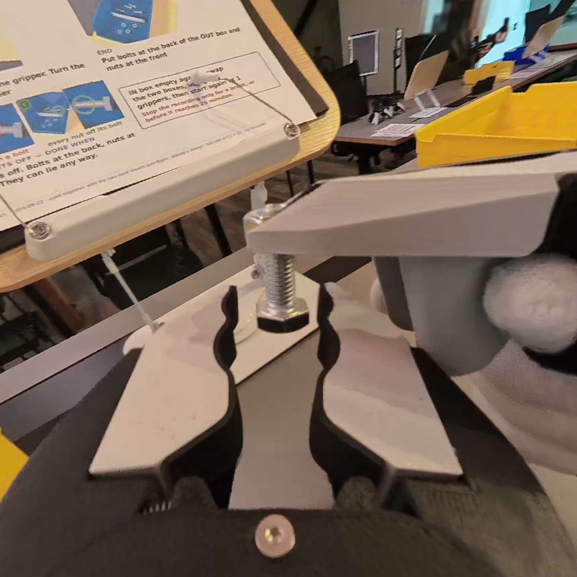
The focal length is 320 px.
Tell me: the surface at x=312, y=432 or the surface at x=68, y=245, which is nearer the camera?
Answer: The surface at x=312, y=432
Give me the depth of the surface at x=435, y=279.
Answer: 83mm
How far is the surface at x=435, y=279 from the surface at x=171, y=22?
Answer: 324mm
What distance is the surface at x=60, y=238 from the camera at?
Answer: 197mm
